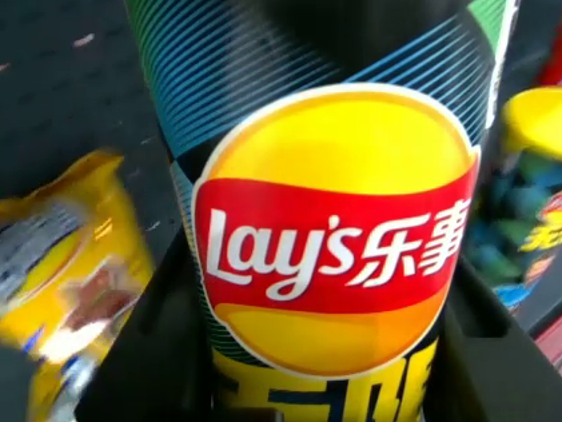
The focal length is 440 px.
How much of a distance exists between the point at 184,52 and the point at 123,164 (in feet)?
1.20

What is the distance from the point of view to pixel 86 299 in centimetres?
30.4

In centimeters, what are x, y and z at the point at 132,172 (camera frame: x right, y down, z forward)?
(-13.8, -3.5, 40.0)

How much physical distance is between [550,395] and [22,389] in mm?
438

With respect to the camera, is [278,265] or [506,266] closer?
[278,265]

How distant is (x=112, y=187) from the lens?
1.140 feet

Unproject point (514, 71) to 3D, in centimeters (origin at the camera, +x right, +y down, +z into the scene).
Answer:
(37.1, -22.2, 70.0)

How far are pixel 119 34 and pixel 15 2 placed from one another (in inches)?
2.75

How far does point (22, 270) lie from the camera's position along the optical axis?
0.979ft

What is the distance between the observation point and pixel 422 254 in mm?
60

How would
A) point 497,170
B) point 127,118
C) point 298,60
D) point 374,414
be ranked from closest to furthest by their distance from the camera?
point 298,60, point 374,414, point 497,170, point 127,118

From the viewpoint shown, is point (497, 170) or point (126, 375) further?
point (497, 170)

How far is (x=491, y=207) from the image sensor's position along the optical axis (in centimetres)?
31.2

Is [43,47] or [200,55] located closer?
[200,55]

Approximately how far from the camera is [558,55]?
0.59 meters

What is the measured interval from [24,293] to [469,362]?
31.0cm

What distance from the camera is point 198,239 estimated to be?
63 millimetres

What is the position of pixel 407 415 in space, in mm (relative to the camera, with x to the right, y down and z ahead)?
(23, 37, 77)

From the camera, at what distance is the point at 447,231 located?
0.06 m

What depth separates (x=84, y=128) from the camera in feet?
1.16

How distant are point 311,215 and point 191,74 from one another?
0.073 feet

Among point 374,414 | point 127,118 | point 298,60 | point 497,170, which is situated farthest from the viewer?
point 127,118

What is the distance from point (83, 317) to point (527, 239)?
317 mm
